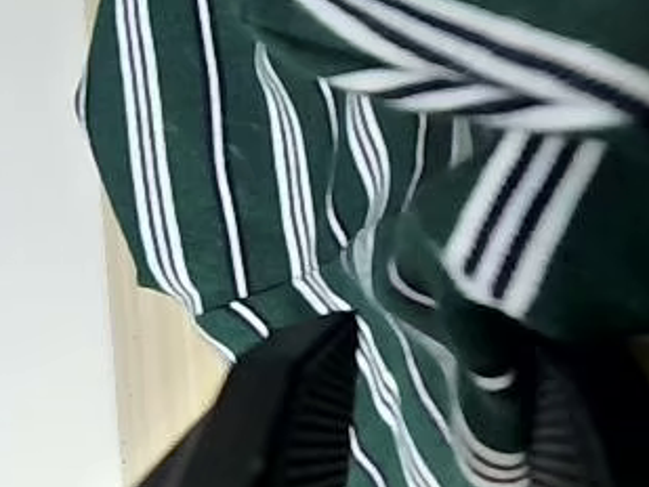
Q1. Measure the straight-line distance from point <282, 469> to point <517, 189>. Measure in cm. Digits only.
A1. 3.8

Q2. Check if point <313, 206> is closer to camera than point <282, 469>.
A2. No

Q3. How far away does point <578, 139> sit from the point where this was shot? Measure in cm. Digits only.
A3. 6.1

